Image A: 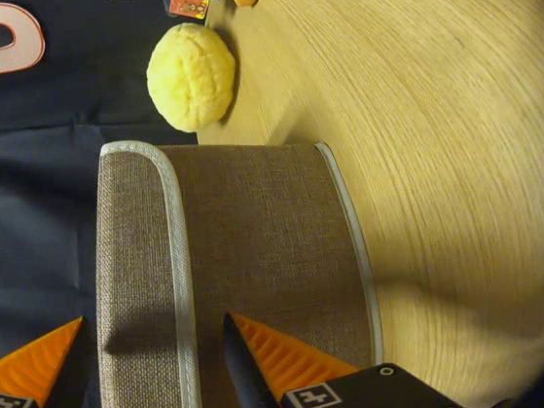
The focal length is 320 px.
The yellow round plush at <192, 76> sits 0.37 m from the camera.
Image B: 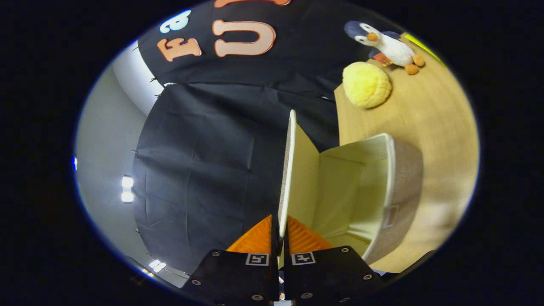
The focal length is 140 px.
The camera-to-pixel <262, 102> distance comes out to 0.82 m.
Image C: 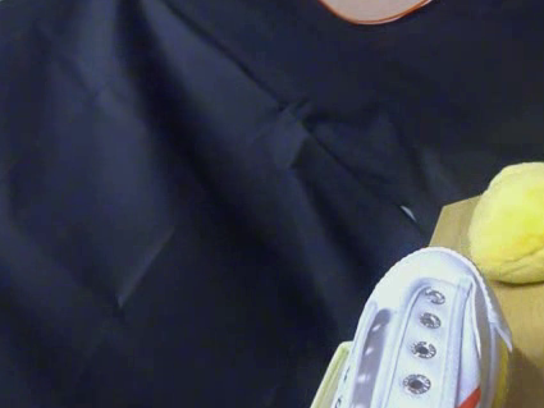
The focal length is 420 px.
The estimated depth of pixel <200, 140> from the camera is 0.95 m.
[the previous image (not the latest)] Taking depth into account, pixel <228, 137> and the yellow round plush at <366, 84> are 0.77 m apart.
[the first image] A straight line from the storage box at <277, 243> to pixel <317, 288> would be 0.04 m long.
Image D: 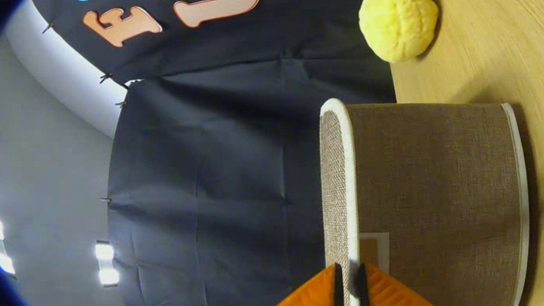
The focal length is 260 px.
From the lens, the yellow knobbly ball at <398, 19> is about 0.30 m away.
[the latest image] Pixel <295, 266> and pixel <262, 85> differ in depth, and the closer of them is pixel <295, 266>.
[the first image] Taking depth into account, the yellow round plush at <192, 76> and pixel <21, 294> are 0.86 m apart.
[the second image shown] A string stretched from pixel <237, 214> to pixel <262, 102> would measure 0.81 m.
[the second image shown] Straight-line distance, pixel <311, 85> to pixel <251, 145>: 0.58 m.
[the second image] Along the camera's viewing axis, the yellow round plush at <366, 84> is 0.26 m out.
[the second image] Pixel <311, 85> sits 0.75 m from the camera.
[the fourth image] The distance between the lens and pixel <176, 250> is 1.00 m.
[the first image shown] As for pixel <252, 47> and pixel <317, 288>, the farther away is pixel <252, 47>.
